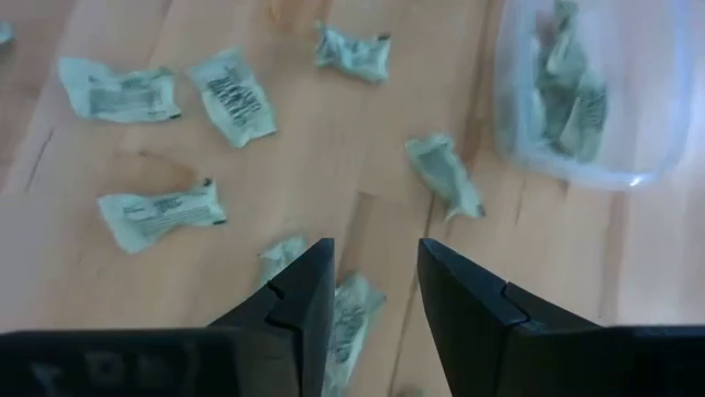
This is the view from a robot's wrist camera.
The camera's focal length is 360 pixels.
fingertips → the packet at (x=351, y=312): 90 millimeters
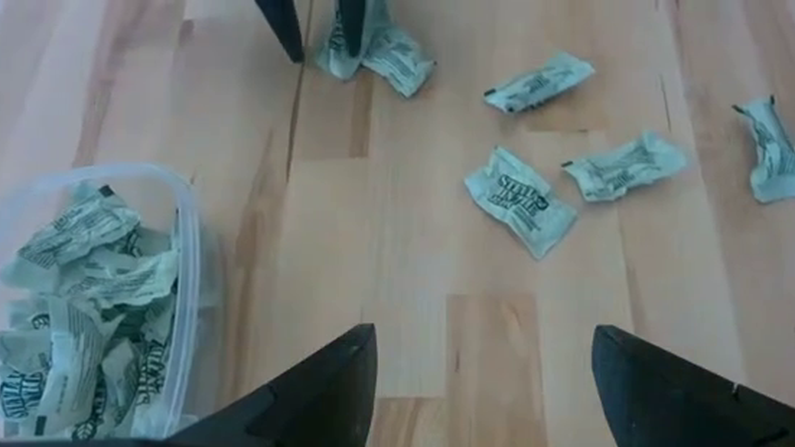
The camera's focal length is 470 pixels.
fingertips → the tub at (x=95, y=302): 175 millimeters
